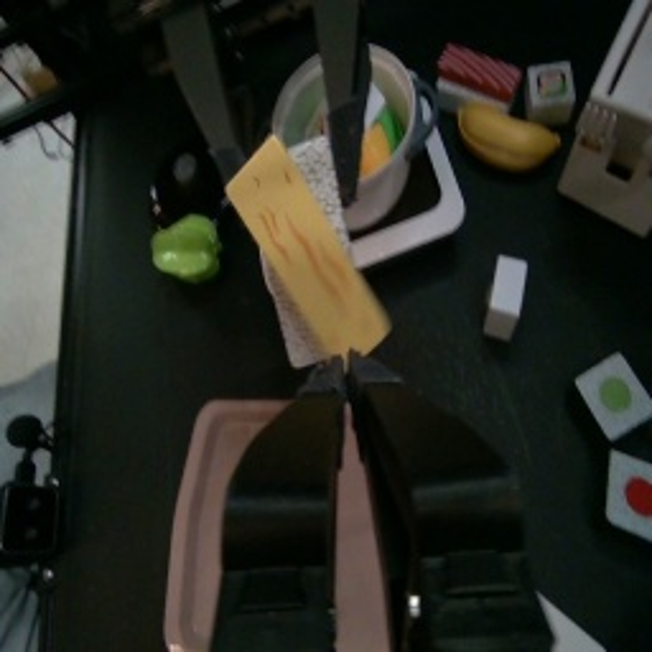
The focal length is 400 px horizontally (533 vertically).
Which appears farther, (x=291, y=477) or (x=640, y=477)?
(x=640, y=477)

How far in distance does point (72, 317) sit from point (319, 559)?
471 mm

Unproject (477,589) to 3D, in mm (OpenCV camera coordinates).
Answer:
(26, 33, 67)

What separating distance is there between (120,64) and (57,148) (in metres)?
1.671

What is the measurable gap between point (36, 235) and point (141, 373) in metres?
1.676

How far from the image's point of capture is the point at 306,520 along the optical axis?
70 millimetres

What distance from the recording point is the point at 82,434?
390 millimetres

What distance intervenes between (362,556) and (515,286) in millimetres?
193

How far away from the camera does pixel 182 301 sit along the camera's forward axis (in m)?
0.419

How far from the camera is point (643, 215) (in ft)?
1.062

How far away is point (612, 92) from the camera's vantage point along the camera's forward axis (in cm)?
26.7

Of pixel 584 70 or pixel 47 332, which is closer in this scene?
pixel 584 70

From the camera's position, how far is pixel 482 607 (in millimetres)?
65

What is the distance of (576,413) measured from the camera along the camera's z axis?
29.9 cm

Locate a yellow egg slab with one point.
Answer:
(306, 248)

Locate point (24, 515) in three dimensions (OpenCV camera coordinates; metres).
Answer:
(-0.258, 0.121, 0.339)

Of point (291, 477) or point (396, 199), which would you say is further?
point (396, 199)

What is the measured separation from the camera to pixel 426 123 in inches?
12.55
